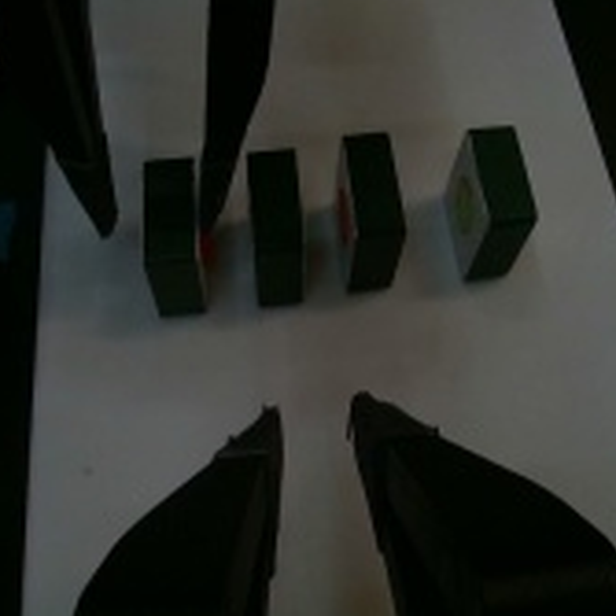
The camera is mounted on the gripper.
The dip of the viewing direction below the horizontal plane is 64°.
